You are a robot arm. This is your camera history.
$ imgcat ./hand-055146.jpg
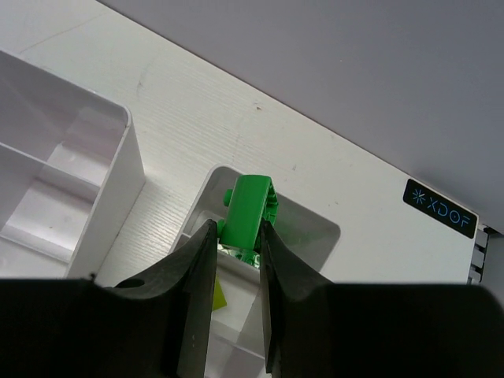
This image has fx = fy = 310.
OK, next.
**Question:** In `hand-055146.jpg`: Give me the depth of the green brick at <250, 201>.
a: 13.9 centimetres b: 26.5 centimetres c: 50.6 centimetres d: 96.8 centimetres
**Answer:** a

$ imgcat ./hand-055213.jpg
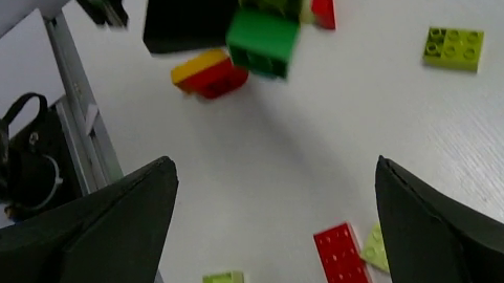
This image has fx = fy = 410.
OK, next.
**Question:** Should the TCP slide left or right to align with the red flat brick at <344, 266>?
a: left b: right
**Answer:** b

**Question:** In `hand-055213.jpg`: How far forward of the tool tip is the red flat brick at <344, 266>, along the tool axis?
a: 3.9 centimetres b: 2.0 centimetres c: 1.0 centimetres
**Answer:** a

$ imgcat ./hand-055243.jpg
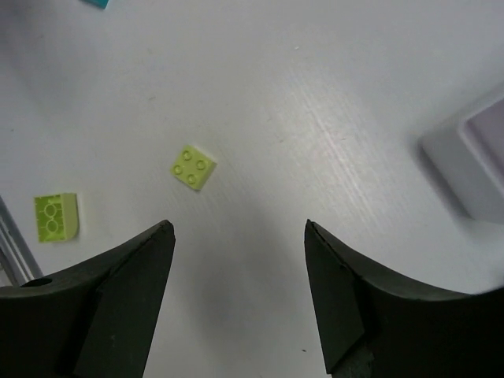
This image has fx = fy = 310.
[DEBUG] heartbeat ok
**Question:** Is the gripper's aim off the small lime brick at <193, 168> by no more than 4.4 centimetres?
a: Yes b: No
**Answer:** b

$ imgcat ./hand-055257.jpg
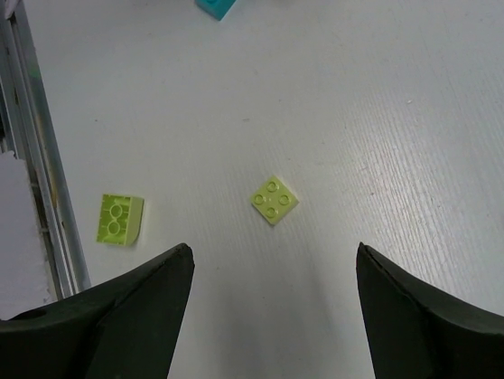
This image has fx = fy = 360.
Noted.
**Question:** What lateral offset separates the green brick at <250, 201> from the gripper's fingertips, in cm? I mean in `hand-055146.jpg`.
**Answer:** right 0.6 centimetres

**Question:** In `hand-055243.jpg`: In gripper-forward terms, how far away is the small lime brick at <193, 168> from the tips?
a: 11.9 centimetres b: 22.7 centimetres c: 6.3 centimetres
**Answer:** a

